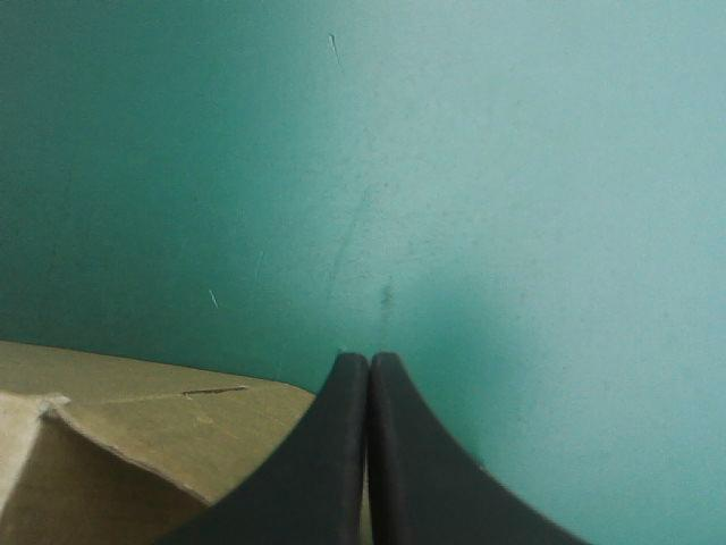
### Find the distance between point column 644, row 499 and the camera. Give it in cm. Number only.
26.2

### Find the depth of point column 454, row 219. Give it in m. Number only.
0.288

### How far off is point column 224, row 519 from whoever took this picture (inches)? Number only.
2.5

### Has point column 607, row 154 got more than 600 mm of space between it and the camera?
No

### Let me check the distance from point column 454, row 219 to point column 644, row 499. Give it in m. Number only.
0.157

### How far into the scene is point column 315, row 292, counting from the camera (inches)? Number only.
11.7

